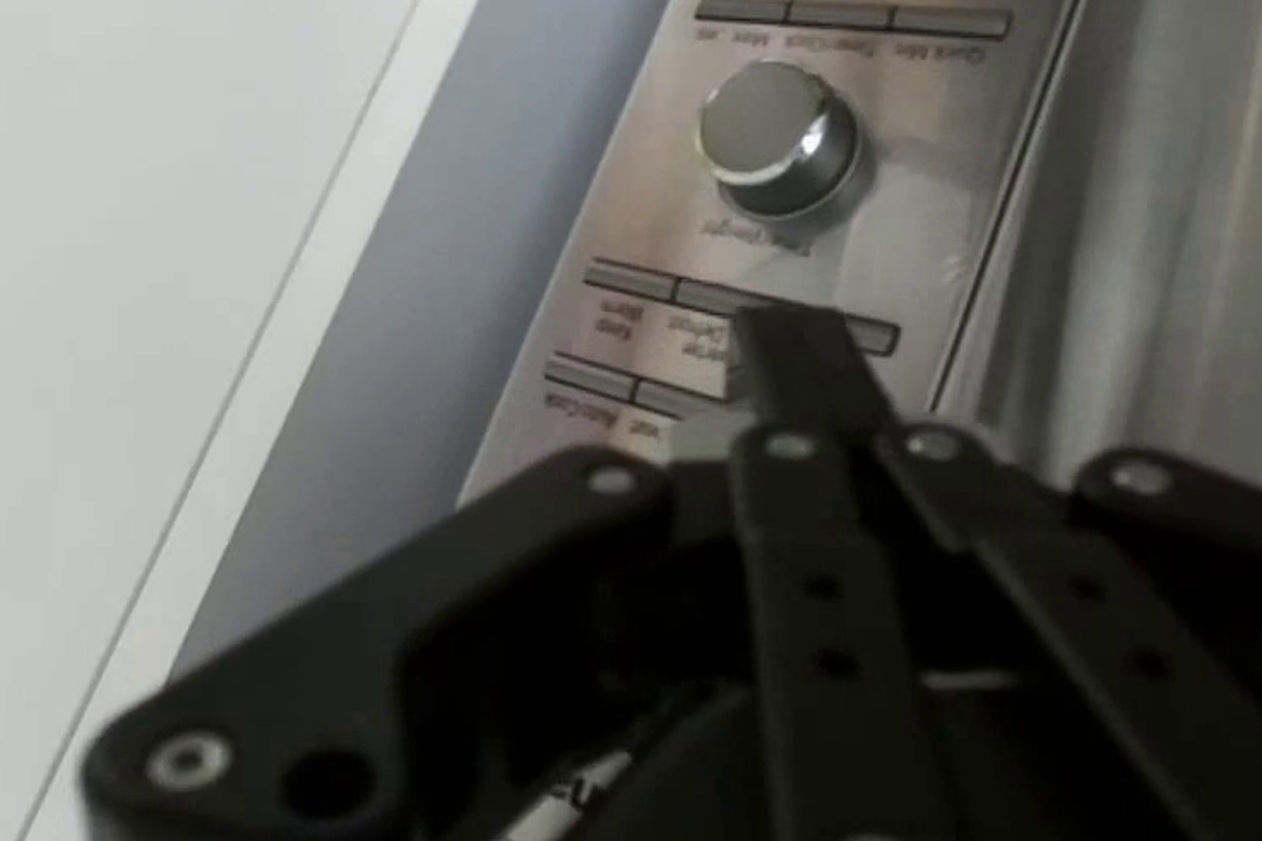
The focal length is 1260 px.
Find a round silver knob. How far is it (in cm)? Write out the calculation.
Position in the image: (774, 132)
Endpoints: (720, 86), (835, 201)
Size in pixels = sqrt((835 - 720)**2 + (201 - 86)**2) = 163 px
Actual size ~ 3.1 cm
Depth = focal length * actual size / size in pixels = 1260 * 3.1 / 163 = 24.0 cm
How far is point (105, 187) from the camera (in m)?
0.351
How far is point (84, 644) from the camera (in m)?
0.282
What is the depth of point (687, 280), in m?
0.243
